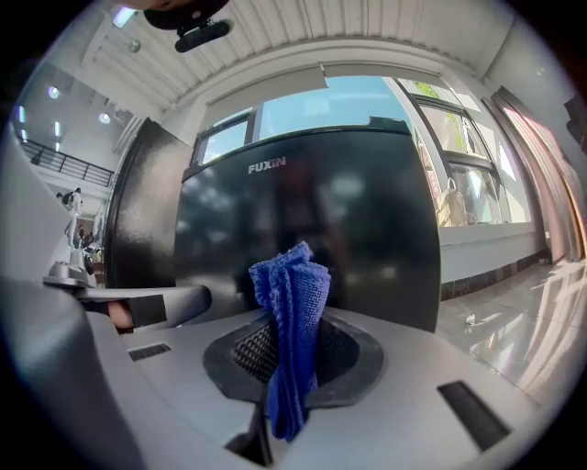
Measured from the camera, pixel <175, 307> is 9.7 cm away.
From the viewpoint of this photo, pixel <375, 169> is 14.1 cm away.
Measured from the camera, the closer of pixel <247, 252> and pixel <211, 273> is pixel <247, 252>.
